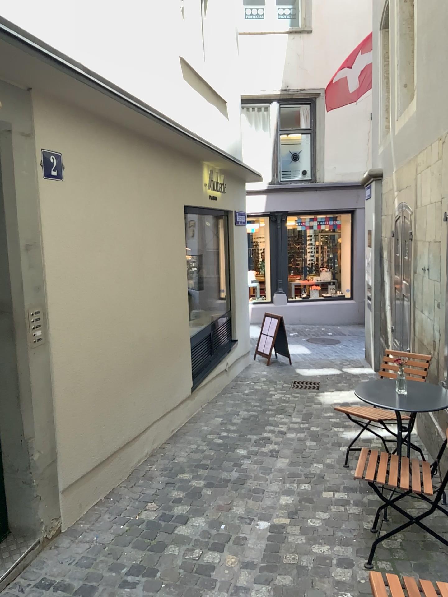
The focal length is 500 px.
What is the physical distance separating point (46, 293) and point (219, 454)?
2.19 metres

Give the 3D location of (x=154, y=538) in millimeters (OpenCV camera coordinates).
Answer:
(-400, 1365, 2820)

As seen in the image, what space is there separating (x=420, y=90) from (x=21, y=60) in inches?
129

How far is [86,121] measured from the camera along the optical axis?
3.11 m

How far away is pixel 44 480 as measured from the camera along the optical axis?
2.70 m

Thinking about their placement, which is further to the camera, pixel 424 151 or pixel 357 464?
pixel 424 151

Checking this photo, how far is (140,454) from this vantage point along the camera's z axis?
3.92 m

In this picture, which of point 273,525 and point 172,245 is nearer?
point 273,525

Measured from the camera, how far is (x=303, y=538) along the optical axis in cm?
281

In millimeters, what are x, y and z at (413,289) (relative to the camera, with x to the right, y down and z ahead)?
(1833, -74, 4875)

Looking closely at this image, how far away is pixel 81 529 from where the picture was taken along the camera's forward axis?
2.89 m

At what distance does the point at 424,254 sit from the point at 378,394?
1.63 metres

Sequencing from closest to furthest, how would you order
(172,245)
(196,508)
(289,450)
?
(196,508)
(289,450)
(172,245)

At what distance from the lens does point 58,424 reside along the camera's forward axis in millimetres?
2764

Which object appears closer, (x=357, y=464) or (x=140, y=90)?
(x=357, y=464)

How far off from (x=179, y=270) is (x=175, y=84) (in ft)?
5.86

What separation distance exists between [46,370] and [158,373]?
5.83 feet

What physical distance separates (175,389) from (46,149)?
271 cm

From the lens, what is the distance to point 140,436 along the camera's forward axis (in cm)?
396

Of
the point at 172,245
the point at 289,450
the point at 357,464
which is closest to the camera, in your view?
the point at 357,464

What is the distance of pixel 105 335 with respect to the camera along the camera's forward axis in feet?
11.0

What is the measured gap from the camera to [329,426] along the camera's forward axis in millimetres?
4816

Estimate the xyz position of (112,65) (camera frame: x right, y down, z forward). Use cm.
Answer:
(-79, -161, 349)
